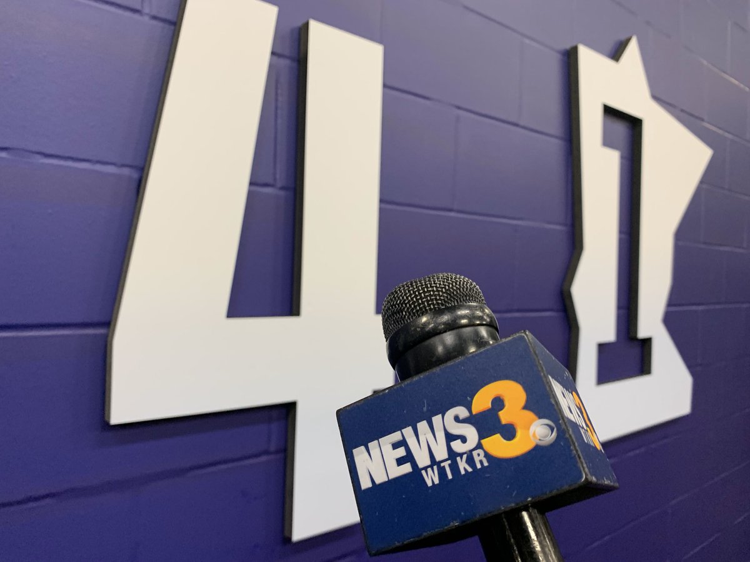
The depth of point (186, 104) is 20.8 in.
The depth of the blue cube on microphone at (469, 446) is 13.0 in.
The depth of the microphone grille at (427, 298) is 14.3 in.
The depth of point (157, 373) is 20.4 in.
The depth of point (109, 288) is 20.0 in.
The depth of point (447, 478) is 13.1 in.
